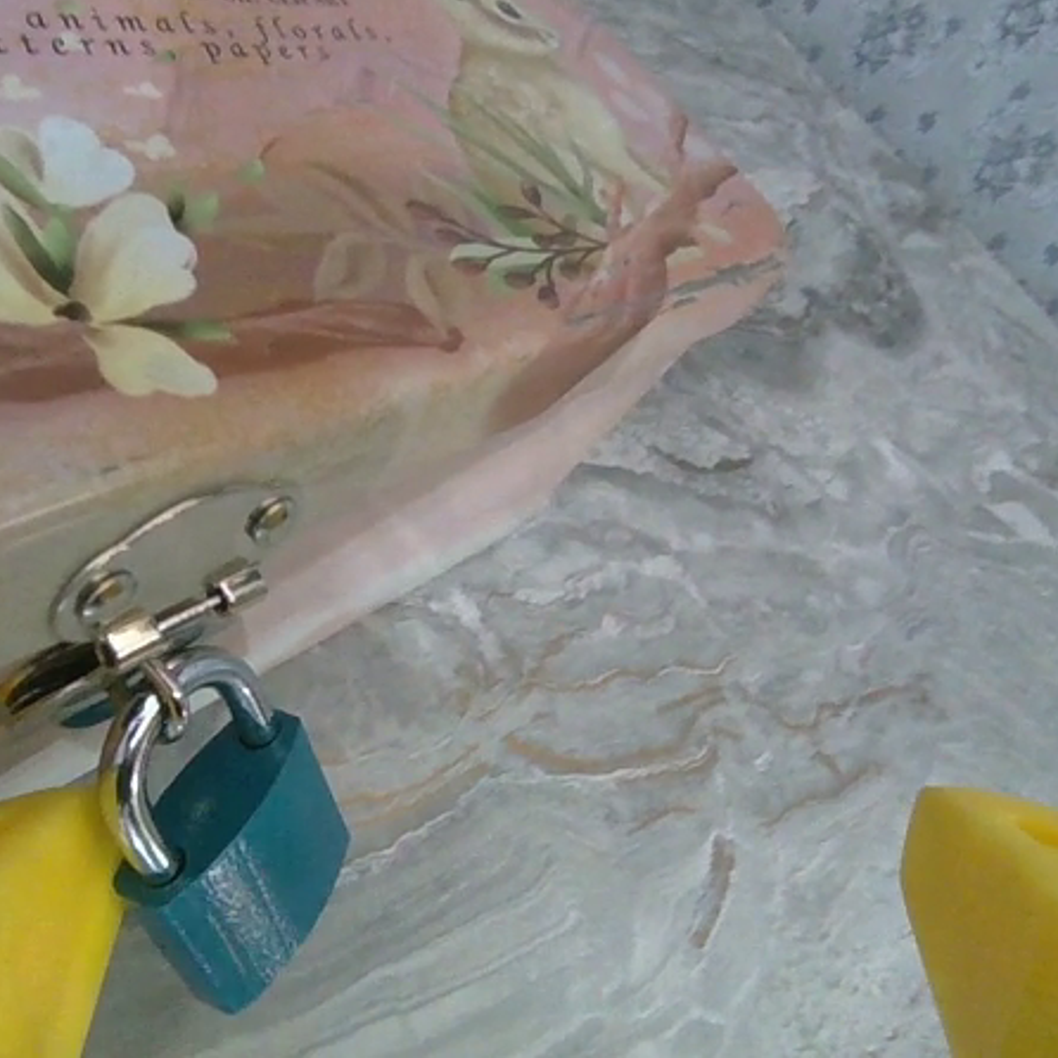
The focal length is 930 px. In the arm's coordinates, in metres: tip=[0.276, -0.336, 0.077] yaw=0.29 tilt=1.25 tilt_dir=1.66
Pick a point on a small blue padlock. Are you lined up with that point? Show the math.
Small blue padlock: pixel (228, 833)
Spot straight below the gripper: (299, 984)
Gap right in the image ≈ -0.026 m
Gap up in the image ≈ -0.003 m
Image right, in the arm's axes = (cos(yaw), sin(yaw)) = (cos(0.29), sin(0.29)) = (0.958, 0.286)
Image up, in the arm's axes = (-sin(yaw), cos(yaw)) = (-0.286, 0.958)
Move = gap right · image right + gap up · image up = -0.026 · (0.958, 0.286) + (-0.003) · (-0.286, 0.958) = (-0.024, -0.010) m
Goal = tip + move = (0.276, -0.336) + (-0.024, -0.010) = (0.252, -0.346) m
Distance to move = √((-0.024)² + (-0.010)²) = 0.026 m
Lined up (within 0.02 m)? 0.026 ≥ 0.02, so no
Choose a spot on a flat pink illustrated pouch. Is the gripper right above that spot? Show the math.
Flat pink illustrated pouch: pixel (205, 228)
Spot straight below the gripper: (299, 984)
Gap right in the image ≈ -0.047 m
Gap up in the image ≈ 0.035 m
Image right, in the arm's axes = (cos(yaw), sin(yaw)) = (cos(0.29), sin(0.29)) = (0.958, 0.286)
Image up, in the arm's axes = (-sin(yaw), cos(yaw)) = (-0.286, 0.958)
Move = gap right · image right + gap up · image up = -0.047 · (0.958, 0.286) + 0.035 · (-0.286, 0.958) = (-0.055, 0.020) m
Goal = tip + move = (0.276, -0.336) + (-0.055, 0.020) = (0.221, -0.316) m
Distance to move = √((-0.055)² + 0.020²) = 0.059 m
Lined up (within 0.02 m)? 0.059 ≥ 0.02, so no
